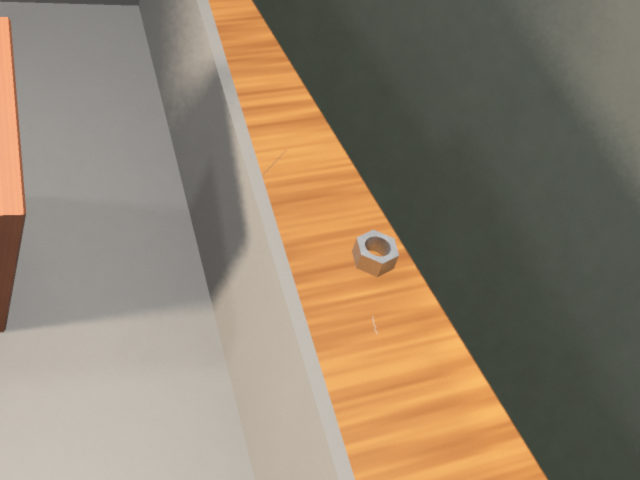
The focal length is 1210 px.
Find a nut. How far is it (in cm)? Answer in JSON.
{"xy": [378, 246], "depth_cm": 49.5}
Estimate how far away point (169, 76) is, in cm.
51.1
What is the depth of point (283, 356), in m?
0.37
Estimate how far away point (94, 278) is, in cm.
45.1
